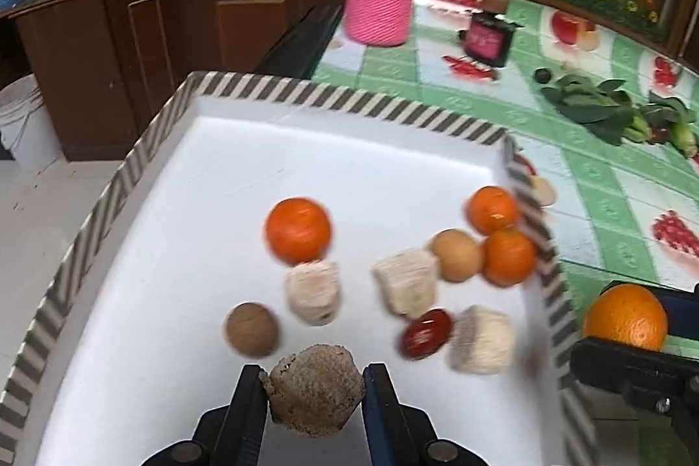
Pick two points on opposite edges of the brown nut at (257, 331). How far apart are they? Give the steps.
True size ≈ 2.3 cm
Opposite edges: (224, 331), (280, 331)
Apparent size = 280 - 224 = 56 px
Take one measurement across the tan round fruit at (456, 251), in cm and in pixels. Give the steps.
True size ≈ 2.7 cm
Opposite edges: (447, 229), (468, 279)
Apparent size = √((468 - 447)² + (279 - 229)²) = 54 px
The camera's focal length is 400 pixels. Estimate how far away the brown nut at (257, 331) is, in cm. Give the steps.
Depth = focal length × true size / apparent size = 400 × 2.3 / 56 = 16.4 cm
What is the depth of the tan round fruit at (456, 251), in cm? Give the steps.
Depth = focal length × true size / apparent size = 400 × 2.7 / 54 = 20.0 cm
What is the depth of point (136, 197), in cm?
19.6
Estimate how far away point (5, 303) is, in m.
1.010
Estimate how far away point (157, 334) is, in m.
0.167
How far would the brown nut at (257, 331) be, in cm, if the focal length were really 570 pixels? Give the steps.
Depth = focal length × true size / apparent size = 570 × 2.3 / 56 = 23.4 cm
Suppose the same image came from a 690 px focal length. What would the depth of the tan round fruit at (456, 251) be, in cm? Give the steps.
Depth = focal length × true size / apparent size = 690 × 2.7 / 54 = 34.5 cm
